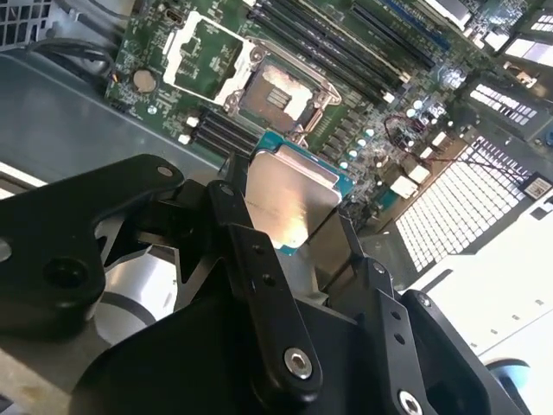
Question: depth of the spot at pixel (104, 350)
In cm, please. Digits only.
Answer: 6

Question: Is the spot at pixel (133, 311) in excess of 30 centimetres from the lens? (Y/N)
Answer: Y

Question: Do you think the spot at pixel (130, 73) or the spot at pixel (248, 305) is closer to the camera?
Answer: spot at pixel (248, 305)

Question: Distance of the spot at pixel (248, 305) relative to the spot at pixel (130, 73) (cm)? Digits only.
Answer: 31

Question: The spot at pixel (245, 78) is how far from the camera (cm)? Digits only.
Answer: 31

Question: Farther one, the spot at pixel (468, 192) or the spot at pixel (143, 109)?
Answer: spot at pixel (143, 109)

